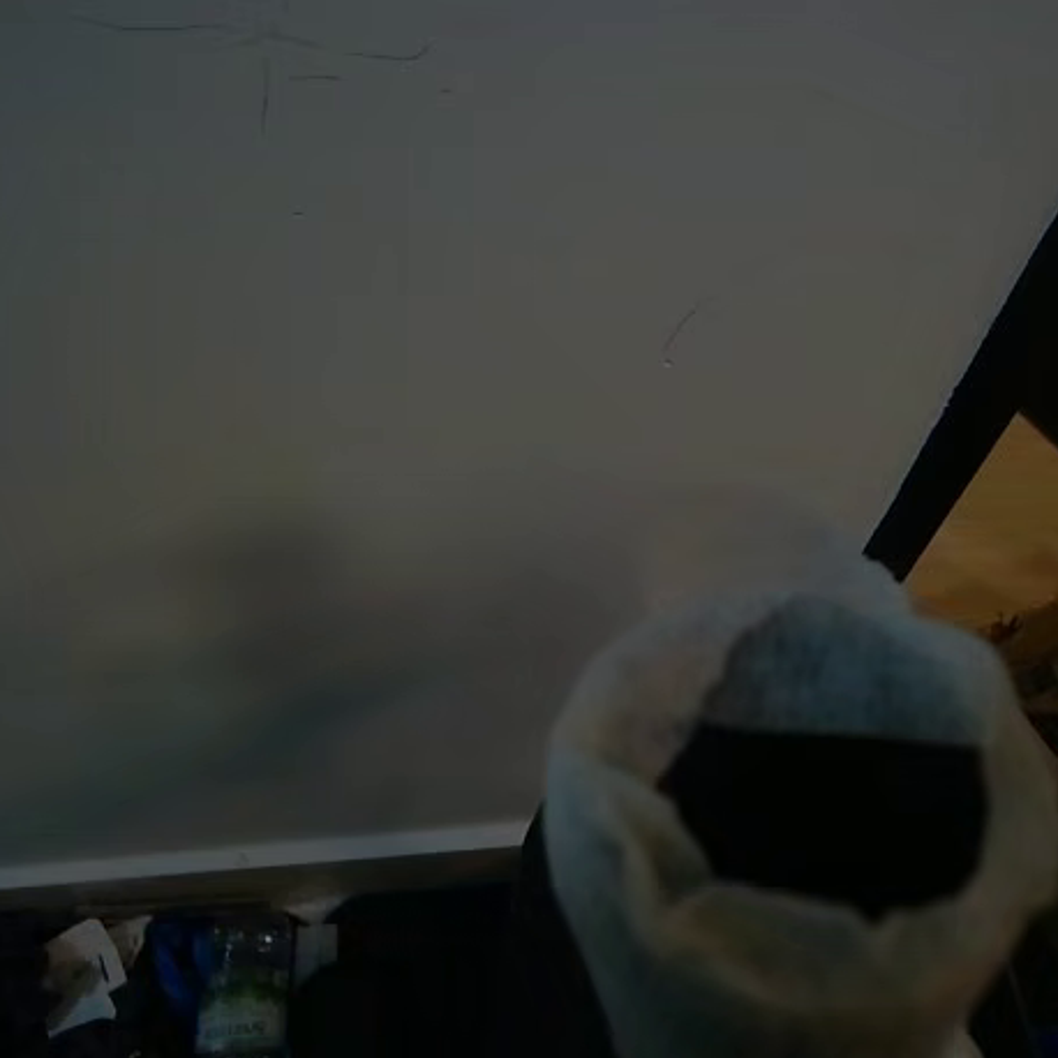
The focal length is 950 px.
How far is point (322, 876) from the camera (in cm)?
62.9
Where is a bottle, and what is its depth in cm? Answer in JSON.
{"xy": [246, 999], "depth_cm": 58.6}
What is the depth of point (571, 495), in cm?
38.7
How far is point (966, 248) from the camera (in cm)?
32.4
